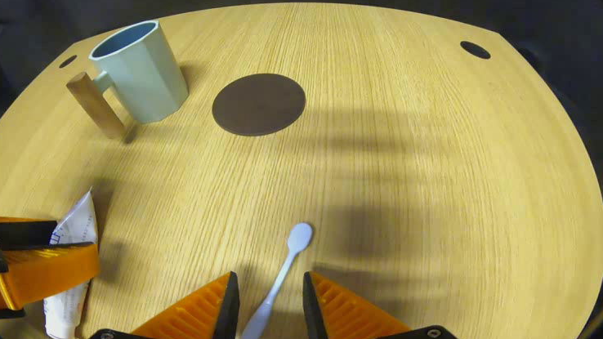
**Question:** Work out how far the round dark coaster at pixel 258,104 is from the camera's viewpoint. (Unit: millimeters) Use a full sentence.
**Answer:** The round dark coaster at pixel 258,104 is at a depth of 257 mm.

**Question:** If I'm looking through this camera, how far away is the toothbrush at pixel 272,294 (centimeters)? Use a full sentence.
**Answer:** The estimated depth of the toothbrush at pixel 272,294 from the camera is 15 cm.

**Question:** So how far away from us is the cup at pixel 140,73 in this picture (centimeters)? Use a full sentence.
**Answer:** Looking through the camera, the cup at pixel 140,73 is about 19 cm away.

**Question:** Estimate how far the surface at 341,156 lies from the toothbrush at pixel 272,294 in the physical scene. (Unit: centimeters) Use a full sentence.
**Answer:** Going straight from the toothbrush at pixel 272,294 to the surface at 341,156 covers 13 cm.

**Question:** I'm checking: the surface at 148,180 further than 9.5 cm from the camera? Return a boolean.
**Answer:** True

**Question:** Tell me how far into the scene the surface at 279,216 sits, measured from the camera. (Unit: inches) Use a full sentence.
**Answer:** The surface at 279,216 has a depth from the camera of 7 in.

